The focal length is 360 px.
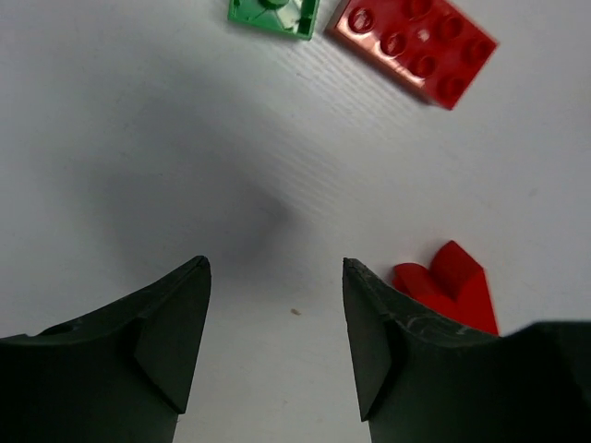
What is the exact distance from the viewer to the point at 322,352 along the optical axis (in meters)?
0.24

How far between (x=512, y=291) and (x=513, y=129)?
11.0 cm

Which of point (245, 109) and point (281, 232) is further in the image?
point (281, 232)

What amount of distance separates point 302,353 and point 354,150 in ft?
0.44

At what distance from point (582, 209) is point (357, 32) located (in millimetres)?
179

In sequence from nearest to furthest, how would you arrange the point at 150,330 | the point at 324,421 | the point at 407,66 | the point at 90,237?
the point at 150,330
the point at 407,66
the point at 90,237
the point at 324,421

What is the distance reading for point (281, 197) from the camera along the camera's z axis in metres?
0.19

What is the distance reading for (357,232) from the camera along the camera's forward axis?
20.3cm

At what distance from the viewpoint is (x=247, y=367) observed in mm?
238

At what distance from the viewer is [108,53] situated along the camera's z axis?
0.15 m

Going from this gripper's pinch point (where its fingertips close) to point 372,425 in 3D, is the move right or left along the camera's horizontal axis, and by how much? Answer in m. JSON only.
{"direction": "right", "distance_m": 0.028}

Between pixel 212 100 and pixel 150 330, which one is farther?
pixel 212 100

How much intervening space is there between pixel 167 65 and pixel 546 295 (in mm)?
268

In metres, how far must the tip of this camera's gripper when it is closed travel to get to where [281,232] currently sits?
0.05

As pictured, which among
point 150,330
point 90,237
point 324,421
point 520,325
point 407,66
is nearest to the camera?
point 150,330

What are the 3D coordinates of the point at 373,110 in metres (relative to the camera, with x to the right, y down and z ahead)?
(0.041, -0.055, 0.174)

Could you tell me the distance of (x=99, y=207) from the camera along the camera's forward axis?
0.586 feet

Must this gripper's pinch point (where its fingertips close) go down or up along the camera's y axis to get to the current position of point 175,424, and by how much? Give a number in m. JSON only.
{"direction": "down", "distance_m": 0.042}

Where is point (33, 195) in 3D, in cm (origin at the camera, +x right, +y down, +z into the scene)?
(-12.2, -1.4, 17.2)

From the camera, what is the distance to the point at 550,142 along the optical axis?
0.19 metres

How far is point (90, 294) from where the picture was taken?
0.20 meters

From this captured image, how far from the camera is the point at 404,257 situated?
0.21m

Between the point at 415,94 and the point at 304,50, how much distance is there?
57 mm

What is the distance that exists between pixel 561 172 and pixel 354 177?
0.394 ft

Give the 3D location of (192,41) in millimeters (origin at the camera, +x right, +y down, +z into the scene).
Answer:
(-41, -78, 152)

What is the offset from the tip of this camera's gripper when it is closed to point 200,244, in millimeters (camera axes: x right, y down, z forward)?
(-42, -7, 45)

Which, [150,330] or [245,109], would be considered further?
[245,109]
